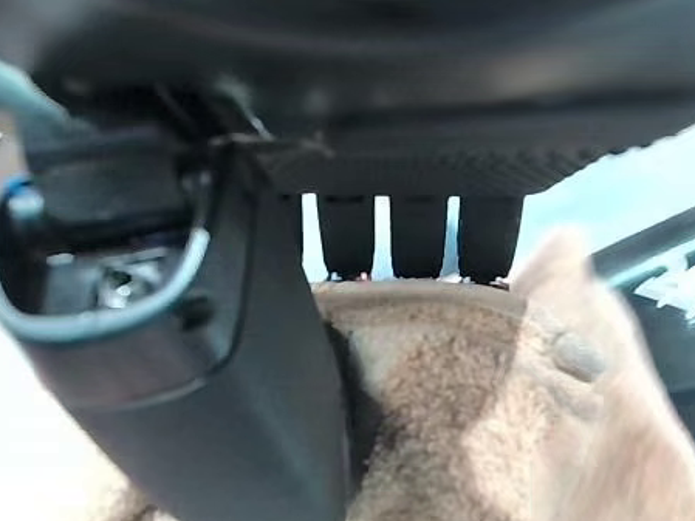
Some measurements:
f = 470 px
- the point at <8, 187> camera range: 2.5 inches
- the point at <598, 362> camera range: 4.0 inches
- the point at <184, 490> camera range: 3.0 inches
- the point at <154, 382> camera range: 2.4 inches
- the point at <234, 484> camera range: 3.0 inches
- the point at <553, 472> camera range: 3.6 inches
